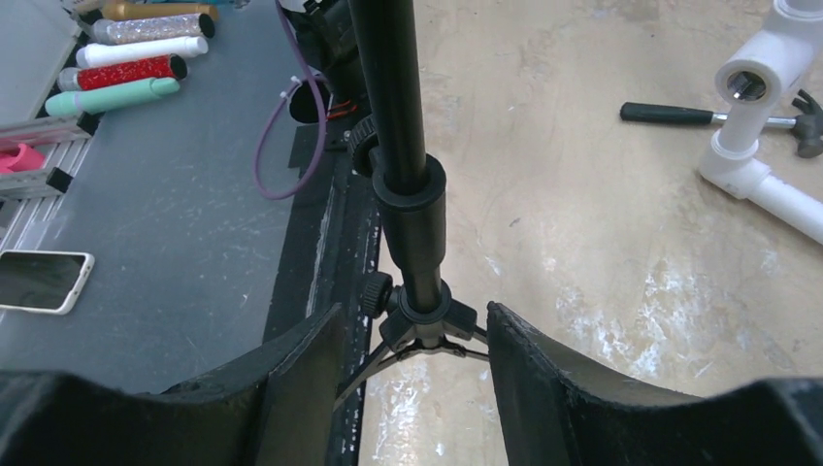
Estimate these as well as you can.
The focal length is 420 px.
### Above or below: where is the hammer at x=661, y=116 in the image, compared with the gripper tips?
above

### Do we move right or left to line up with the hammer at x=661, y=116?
right

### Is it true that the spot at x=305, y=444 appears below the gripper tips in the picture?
yes

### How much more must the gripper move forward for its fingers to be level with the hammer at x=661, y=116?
0.292m

